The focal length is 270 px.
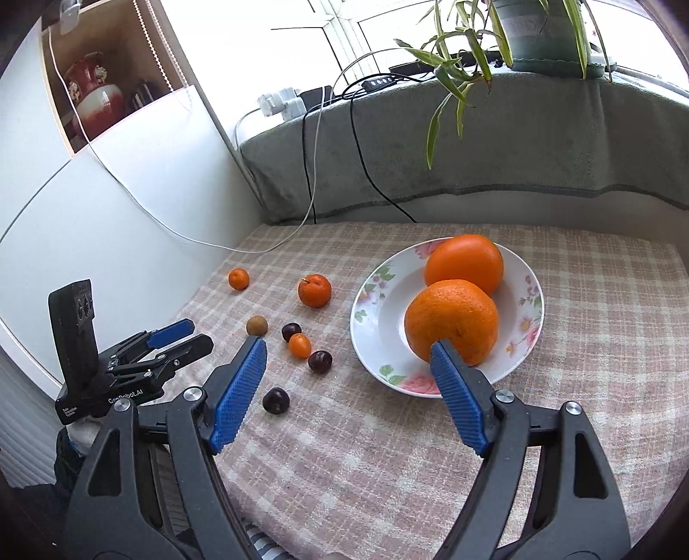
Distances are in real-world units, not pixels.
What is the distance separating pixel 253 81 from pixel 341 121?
1.238ft

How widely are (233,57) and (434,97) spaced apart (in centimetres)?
52.8

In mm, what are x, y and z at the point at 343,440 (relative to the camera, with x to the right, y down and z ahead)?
(-2, 141, 190)

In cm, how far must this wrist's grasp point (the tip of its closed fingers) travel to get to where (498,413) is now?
8.1

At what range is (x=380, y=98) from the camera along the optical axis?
12.01 inches

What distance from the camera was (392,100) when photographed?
0.298 metres

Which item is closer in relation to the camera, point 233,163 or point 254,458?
point 254,458

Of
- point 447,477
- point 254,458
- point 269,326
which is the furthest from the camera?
point 269,326

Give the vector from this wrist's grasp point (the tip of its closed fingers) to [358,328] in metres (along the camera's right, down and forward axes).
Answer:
(0.010, 0.015, 0.112)

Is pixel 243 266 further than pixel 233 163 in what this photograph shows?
No

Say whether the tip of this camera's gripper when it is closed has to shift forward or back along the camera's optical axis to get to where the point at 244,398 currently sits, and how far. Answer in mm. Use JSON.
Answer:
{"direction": "back", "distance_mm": 46}

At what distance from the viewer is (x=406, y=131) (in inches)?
12.71

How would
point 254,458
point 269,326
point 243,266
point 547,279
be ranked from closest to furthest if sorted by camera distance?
point 254,458
point 547,279
point 269,326
point 243,266

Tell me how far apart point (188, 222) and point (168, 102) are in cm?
27.0

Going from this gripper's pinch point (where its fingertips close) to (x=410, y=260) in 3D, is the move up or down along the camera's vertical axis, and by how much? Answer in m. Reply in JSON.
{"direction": "up", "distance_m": 0.049}

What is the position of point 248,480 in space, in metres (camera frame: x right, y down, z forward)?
(-0.092, 0.195, 0.179)

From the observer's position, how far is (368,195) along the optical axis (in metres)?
0.435

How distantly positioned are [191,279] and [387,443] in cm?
48.7

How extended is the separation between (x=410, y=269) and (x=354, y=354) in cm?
10.9

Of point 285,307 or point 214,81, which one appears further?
point 214,81

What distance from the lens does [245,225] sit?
58.6cm

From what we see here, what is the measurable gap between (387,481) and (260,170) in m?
0.573

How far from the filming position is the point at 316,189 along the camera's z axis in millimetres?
482

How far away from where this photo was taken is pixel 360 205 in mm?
458

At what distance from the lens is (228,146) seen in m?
0.514

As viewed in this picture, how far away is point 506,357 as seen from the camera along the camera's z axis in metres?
0.166

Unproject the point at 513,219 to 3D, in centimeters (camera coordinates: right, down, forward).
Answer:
(23.5, -7.3, 31.5)
